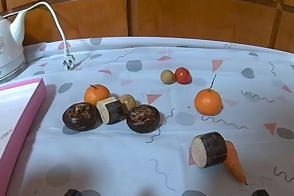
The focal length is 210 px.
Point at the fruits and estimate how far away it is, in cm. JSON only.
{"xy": [96, 93], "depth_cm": 28.1}
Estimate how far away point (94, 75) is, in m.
0.367
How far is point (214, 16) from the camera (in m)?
0.466
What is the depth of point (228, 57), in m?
0.476
